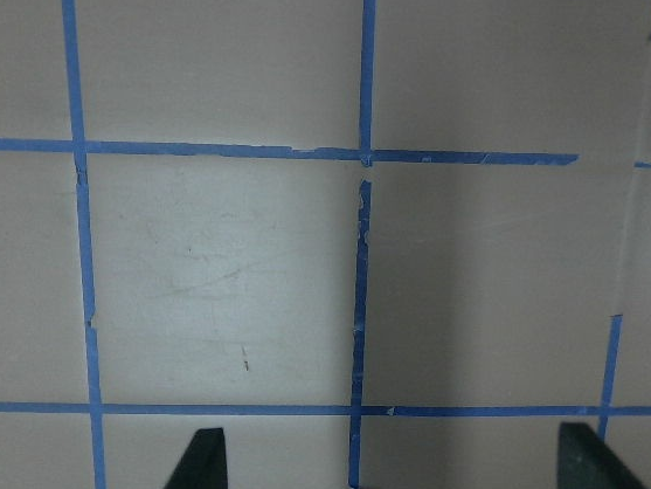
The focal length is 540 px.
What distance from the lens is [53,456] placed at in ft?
1.721

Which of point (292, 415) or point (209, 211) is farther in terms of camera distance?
point (292, 415)

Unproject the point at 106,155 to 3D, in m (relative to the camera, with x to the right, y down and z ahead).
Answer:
(-0.185, -0.076, 0.465)

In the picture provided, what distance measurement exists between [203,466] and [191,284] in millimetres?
376

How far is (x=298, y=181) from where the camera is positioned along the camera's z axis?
47.1 cm

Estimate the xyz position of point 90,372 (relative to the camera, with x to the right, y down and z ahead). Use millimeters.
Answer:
(-216, 118, 507)

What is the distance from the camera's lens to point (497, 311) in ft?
1.635

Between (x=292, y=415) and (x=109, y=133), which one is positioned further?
(x=292, y=415)

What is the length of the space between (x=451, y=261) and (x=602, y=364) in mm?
183

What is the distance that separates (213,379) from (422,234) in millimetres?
235

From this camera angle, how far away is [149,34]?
1.459 feet

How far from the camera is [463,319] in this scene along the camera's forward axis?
19.67 inches

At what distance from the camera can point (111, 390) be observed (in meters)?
0.511

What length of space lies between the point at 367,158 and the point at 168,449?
33.3 cm

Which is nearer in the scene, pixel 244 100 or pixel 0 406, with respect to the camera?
pixel 244 100

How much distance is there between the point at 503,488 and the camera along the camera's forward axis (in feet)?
1.767

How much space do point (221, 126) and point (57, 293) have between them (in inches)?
8.21

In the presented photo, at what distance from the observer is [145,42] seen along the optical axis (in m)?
0.446

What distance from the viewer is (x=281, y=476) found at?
1.745ft

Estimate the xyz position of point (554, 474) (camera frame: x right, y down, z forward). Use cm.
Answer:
(23.0, 23.1, 53.6)

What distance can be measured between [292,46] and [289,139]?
7.6 cm
